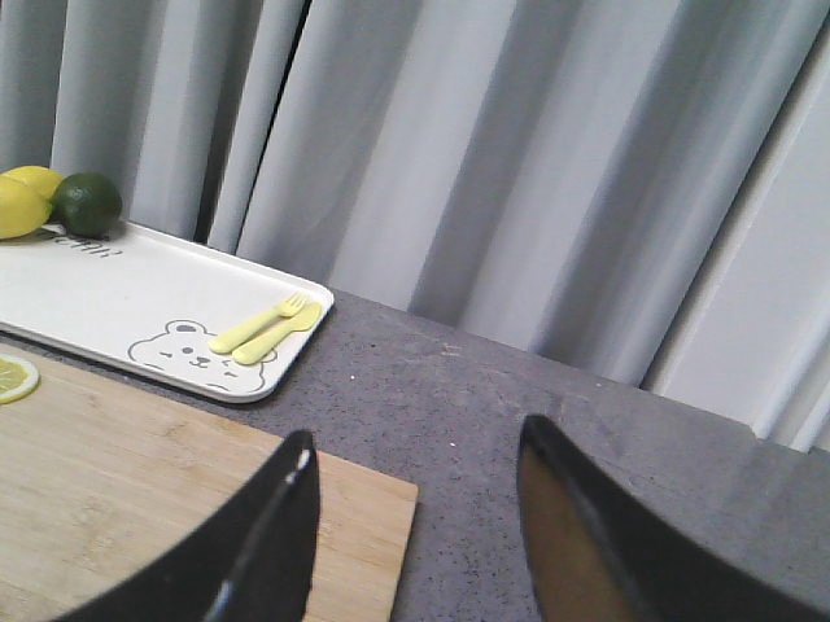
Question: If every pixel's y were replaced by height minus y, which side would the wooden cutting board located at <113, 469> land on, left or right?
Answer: left

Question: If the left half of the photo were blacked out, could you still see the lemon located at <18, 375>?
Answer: no

